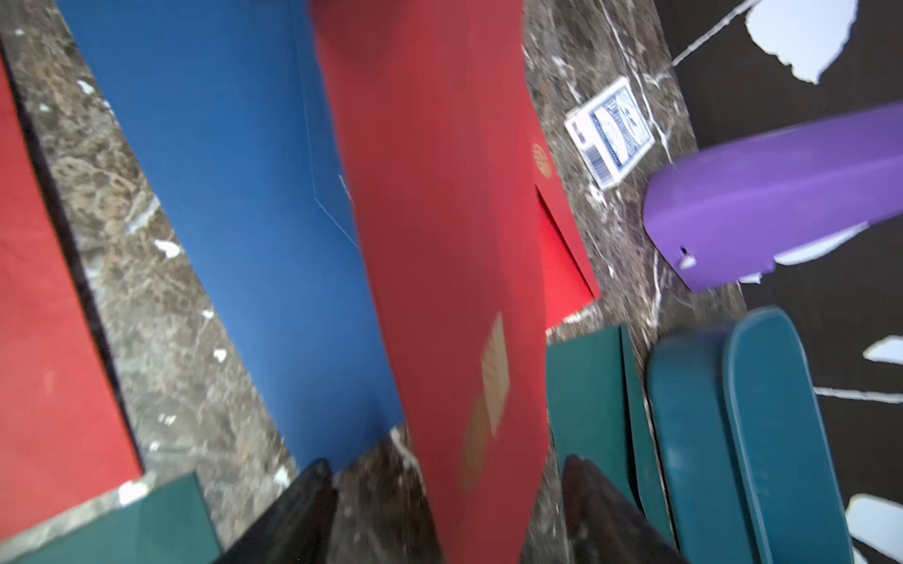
The alignment correction needed for the green envelope at <158, 531> in the gripper frame is 10.6 cm left and 3.7 cm down.
To bring the tool in line with the red envelope at <83, 426>, nudge it left.
The along-axis distance from the fingertips to the red envelope at <83, 426> works out to 1.5 cm.
